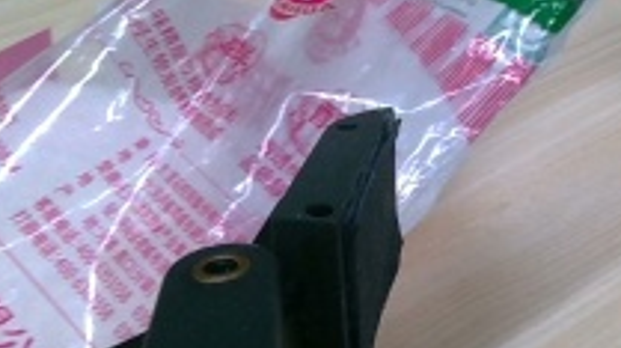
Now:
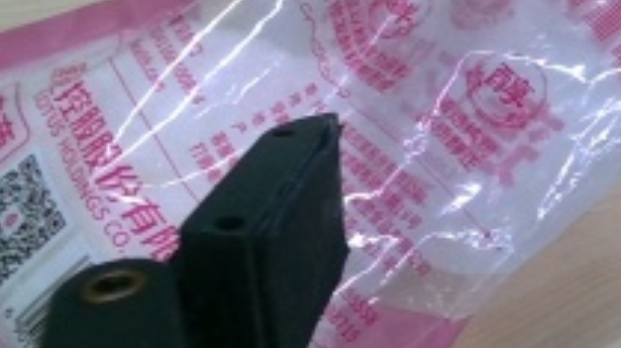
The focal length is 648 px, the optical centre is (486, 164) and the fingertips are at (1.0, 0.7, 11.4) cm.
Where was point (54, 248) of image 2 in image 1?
out of view
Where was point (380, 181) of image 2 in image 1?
[203, 230]
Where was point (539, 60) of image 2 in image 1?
[357, 94]
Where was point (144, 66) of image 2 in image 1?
out of view
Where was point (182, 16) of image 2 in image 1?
out of view
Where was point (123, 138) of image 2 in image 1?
out of view
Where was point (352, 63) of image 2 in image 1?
[187, 113]
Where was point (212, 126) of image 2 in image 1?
[34, 192]
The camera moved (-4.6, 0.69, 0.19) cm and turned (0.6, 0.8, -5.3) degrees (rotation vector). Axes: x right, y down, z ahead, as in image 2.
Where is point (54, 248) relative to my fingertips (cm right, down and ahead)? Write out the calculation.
In image 1: out of view, so can't triangulate
Depth by eye: about 13.2 cm
Right of the camera = (x - centre x) * depth / focal length = (54 - 486) * 13.2 / 648 = -8.8 cm
Down from the camera = (y - centre y) * depth / focal length = (248 - 164) * 13.2 / 648 = 1.7 cm
From the fingertips = (right, down, depth) - fingertips = (-8.8, 1.7, 13.2) - (1.0, 0.7, 11.4) = (-9.8, 1.0, 1.8) cm
If I closed now, would that point be between the fingertips? no
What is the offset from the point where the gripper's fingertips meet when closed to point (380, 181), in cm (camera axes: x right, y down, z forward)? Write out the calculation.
In image 1: (203, 230)
Lens distortion: small
Without the rotation = (203, 230) rotated by (-0.6, -0.8, 5.3) degrees = (187, 210)
Parallax in x = 187 - 380 = -193 px
Pixels from centre = 187 - 486 = -299 px
Depth = (focal length * move right - pixels from centre * move ahead) / parallax = (648 * (-4.6) - (-299) * 0.19) / (-193) = (-2980.8 - (-56.81)) / (-193) = -2923.99 / (-193) = 15.2 cm
Right of the camera = (x - centre x) * depth / focal length = (380 - 486) * 15.2 / 648 = -2.5 cm
Down from the camera = (y - centre y) * depth / focal length = (181 - 164) * 15.2 / 648 = 0.4 cm
From the fingertips = (right, down, depth) - fingertips = (-2.5, 0.4, 15.2) - (1.0, 0.7, 11.4) = (-3.5, -0.3, 3.8) cm
If I closed now, would that point be between the fingertips? no
